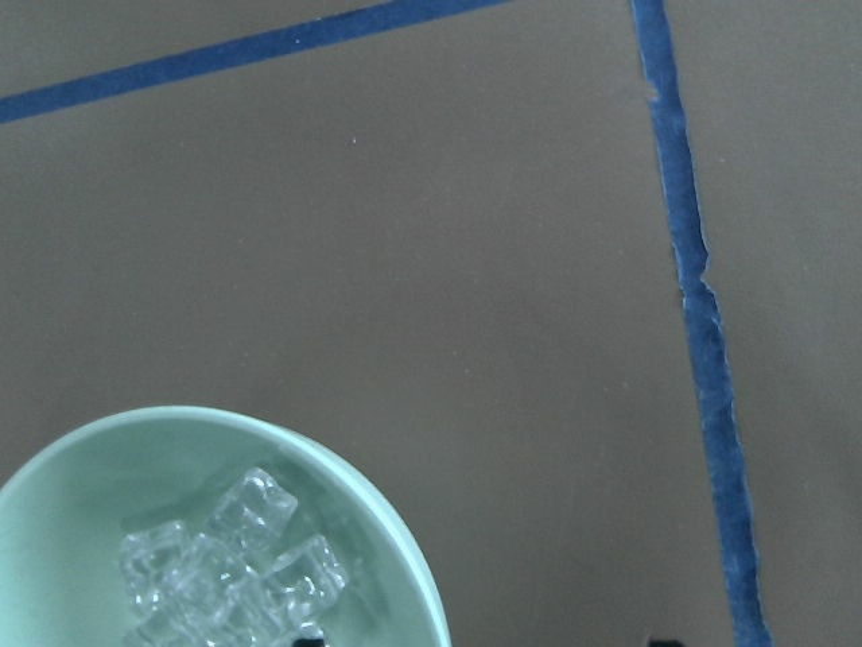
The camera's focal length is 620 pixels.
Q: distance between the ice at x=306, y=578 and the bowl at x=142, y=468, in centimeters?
6.0 cm
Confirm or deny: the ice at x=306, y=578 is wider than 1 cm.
yes
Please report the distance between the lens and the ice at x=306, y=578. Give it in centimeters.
19.3 cm
